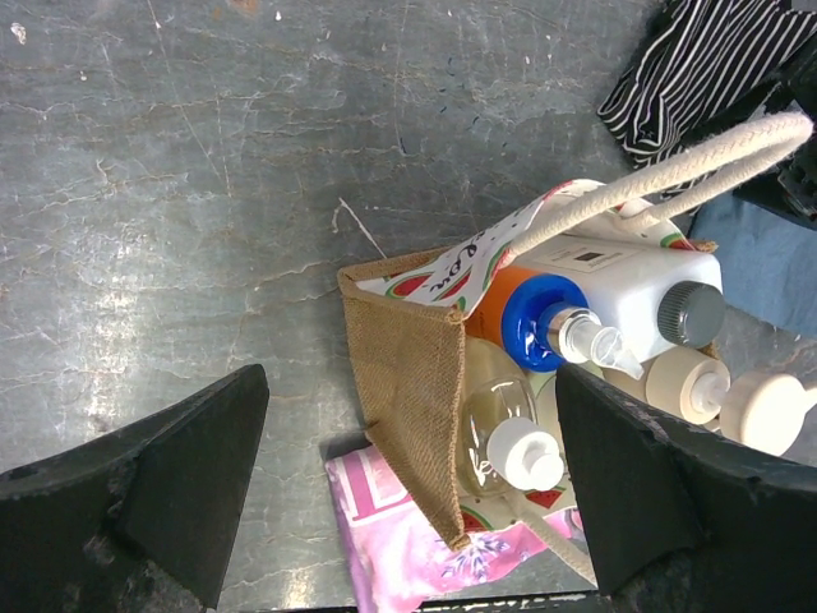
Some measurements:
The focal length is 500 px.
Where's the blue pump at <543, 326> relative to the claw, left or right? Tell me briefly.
Hmm, right.
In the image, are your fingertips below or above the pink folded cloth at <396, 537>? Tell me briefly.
In the image, the fingertips are above the pink folded cloth at <396, 537>.
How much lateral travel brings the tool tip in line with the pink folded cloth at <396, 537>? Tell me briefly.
Probably 0.5 inches to the left.
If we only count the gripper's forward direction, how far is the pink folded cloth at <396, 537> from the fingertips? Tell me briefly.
Looks like 0.9 inches.
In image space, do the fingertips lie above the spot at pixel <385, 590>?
Yes.
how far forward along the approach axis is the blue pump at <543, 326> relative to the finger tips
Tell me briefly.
The blue pump at <543, 326> is 3.1 inches ahead.
